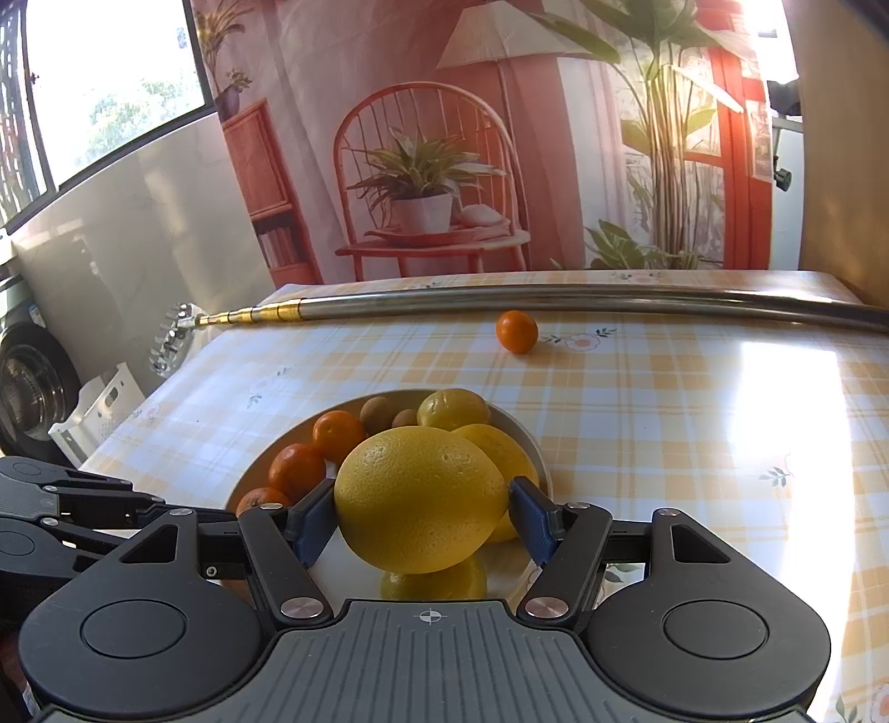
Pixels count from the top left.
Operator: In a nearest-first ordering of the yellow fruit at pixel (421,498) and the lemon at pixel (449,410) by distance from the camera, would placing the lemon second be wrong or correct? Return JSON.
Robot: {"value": "correct"}
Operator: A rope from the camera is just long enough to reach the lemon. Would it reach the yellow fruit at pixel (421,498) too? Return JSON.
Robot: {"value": "yes"}
